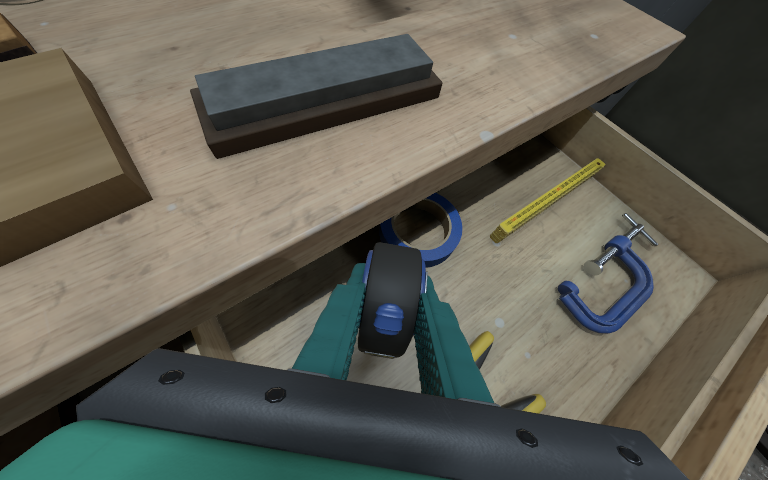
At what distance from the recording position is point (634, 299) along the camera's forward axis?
363mm

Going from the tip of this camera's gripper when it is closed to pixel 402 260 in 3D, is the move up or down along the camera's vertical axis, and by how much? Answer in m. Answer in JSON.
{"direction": "up", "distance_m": 0.019}

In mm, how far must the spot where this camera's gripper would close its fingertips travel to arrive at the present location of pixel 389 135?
141

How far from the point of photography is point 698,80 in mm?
1346

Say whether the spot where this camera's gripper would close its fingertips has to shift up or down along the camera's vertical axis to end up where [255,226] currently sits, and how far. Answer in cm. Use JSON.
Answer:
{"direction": "up", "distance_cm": 4.2}

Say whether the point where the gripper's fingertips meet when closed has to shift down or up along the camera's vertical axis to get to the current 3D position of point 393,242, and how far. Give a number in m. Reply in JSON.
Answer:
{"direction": "up", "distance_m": 0.029}

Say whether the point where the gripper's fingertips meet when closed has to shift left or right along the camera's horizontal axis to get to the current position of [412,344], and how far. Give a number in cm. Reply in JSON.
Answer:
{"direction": "right", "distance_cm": 2.9}

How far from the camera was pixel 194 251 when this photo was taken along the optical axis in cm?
19.5

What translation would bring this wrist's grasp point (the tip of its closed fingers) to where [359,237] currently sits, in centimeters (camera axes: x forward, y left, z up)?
(18.4, 3.9, 3.6)

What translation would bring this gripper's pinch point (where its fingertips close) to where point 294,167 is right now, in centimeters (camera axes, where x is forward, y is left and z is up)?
(3.0, 8.0, 9.3)

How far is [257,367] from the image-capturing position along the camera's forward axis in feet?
0.235

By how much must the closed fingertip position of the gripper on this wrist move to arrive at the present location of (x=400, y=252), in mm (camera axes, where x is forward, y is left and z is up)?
(-27, -6, 24)

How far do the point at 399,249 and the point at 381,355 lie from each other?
2.97 inches

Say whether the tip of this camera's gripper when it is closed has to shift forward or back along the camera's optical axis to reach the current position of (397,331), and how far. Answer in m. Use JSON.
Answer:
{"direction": "back", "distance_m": 0.048}

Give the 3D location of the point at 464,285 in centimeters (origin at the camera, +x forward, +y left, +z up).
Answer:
(37.1, -10.6, -6.0)

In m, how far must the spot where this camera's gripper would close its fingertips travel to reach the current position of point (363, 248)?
0.181

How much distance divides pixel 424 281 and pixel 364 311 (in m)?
0.040

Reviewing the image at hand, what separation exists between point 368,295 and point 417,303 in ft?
0.093

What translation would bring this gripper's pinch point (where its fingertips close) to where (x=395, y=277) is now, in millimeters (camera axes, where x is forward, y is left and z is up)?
(-42, -2, 10)

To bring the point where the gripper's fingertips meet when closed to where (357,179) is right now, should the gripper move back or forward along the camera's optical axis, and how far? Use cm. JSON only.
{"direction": "forward", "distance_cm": 3.0}
